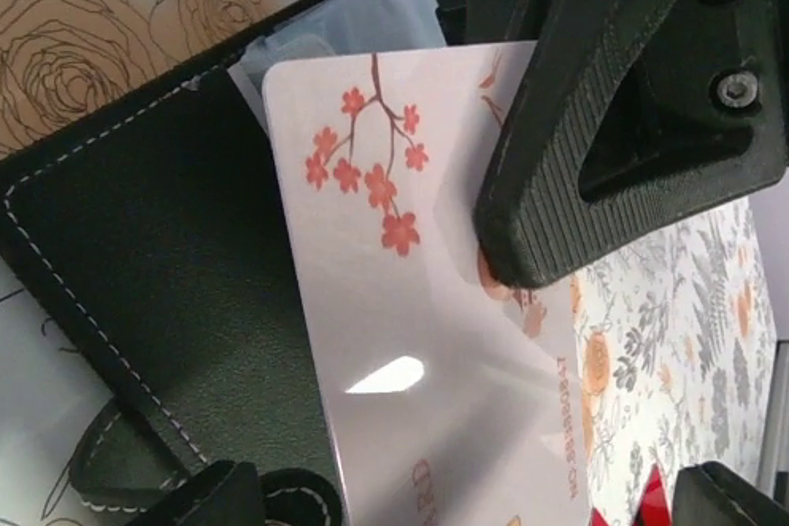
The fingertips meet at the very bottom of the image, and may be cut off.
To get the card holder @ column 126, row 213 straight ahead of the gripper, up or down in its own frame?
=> up
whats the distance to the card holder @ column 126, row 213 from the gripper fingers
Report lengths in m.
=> 0.078 metres
